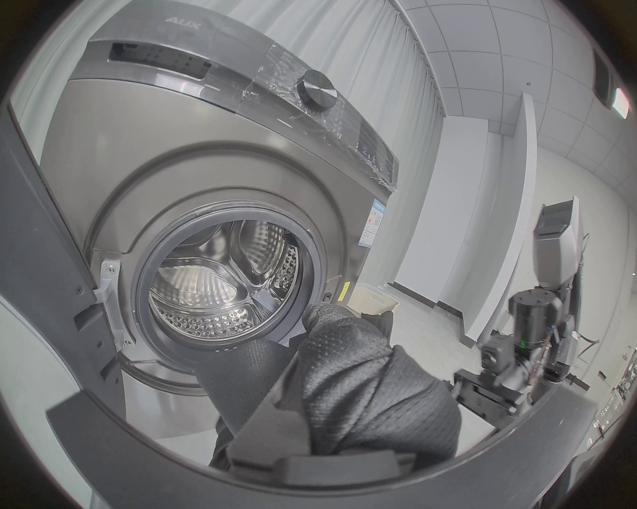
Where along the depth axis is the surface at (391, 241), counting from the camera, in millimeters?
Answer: 1841 millimeters from the camera.
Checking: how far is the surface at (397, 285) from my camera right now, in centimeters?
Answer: 238.8 centimeters from the camera.
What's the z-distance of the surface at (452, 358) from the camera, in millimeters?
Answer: That's 1008 millimeters.
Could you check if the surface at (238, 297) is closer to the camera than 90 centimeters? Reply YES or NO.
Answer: YES
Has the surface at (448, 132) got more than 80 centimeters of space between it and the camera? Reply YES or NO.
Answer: YES
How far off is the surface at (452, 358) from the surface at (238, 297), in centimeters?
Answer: About 156.5 centimeters apart.
